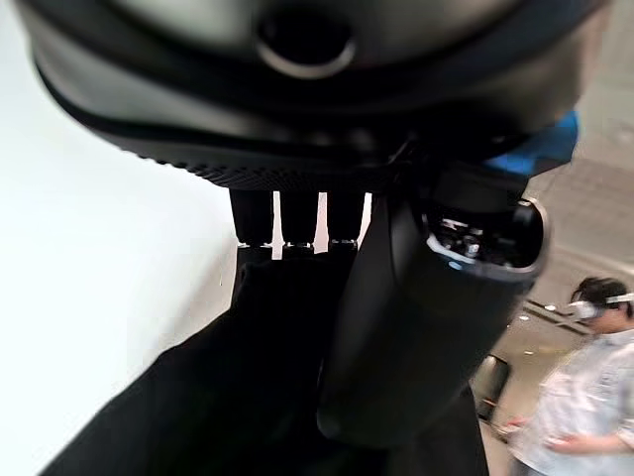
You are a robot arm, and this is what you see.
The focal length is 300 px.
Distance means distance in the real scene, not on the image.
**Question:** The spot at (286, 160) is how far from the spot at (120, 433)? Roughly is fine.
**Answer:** About 97 mm.

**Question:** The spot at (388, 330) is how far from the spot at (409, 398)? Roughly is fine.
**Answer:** About 24 mm.

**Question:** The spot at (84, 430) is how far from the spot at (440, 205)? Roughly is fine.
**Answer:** About 128 mm.

